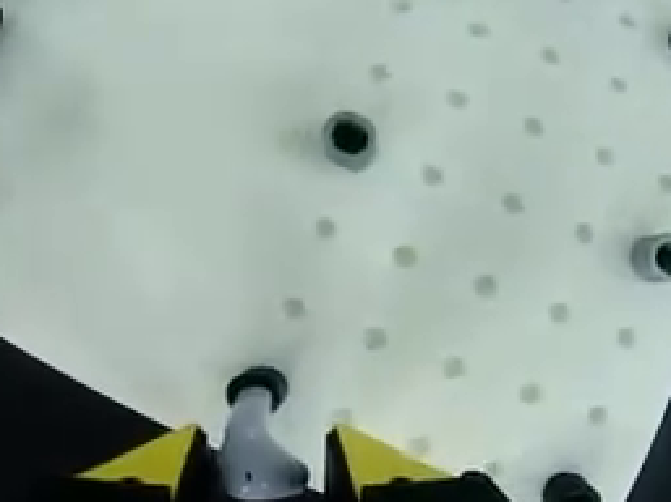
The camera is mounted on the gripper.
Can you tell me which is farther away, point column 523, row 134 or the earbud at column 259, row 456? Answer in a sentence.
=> Given point column 523, row 134 and the earbud at column 259, row 456, the farther one from the lens is point column 523, row 134.
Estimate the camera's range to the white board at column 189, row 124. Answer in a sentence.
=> The range from the camera to the white board at column 189, row 124 is 133 millimeters.
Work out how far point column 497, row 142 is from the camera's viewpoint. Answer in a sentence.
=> Looking through the camera, point column 497, row 142 is about 128 millimeters away.
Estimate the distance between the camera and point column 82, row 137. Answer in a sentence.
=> The depth of point column 82, row 137 is 134 millimeters.
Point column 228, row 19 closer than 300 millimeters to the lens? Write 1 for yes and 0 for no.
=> 1
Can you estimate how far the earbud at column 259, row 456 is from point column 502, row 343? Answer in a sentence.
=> The vector from point column 502, row 343 to the earbud at column 259, row 456 has a length of 63 millimeters.
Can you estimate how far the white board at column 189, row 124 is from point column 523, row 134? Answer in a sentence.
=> The vector from point column 523, row 134 to the white board at column 189, row 124 has a length of 83 millimeters.
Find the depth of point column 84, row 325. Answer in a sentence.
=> The depth at point column 84, row 325 is 132 millimeters.
